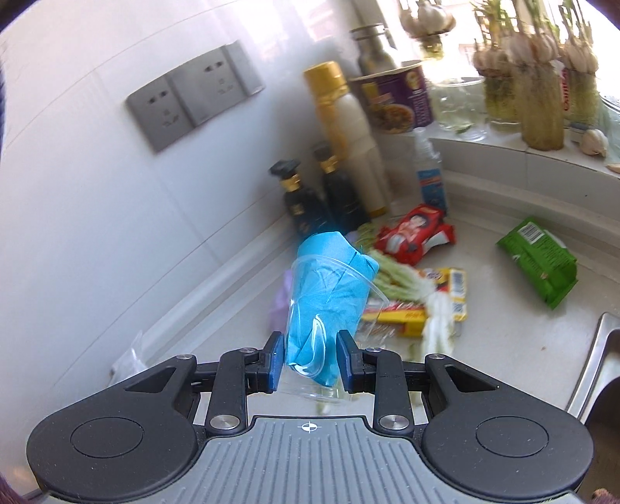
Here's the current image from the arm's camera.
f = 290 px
Find the distance between the green packet at pixel (538, 259) and the tall gold-capped bottle at pixel (348, 128). 28.9 centimetres
Give me the range from the camera to the white tiled wall at pixel (97, 213). 29.0 centimetres
Tell me if the double socket at pixel (194, 104) is nearer to the camera than 10 centimetres. (yes/no) no
What's the 3D distance the double socket at pixel (194, 104) to the red snack wrapper at pixel (414, 232)? 31.8 centimetres
From the viewpoint of this shot, is the spot at (430, 210) under 80 centimetres away? (yes/no) yes
In the actual world, the white tiled wall at pixel (97, 213) is how far from the cup at pixel (325, 302)? 32.2 centimetres
how much behind the cup at pixel (325, 302) is the green packet at pixel (538, 259) 9.0 centimetres
Let me know the depth of the red snack wrapper at pixel (414, 232). 33.5 centimetres
